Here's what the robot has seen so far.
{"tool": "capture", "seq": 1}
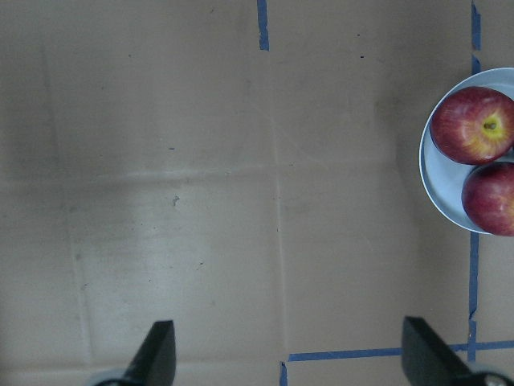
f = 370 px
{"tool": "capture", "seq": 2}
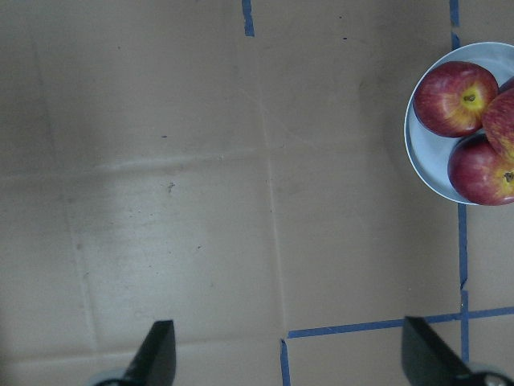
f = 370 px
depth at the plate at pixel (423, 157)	0.442 metres
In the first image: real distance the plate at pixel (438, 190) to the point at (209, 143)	0.270 metres
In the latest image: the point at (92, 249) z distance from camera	0.464 metres
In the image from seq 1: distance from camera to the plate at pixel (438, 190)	0.427 metres
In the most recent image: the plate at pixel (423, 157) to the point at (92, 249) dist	0.419 metres
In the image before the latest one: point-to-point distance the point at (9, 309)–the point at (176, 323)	0.210 metres
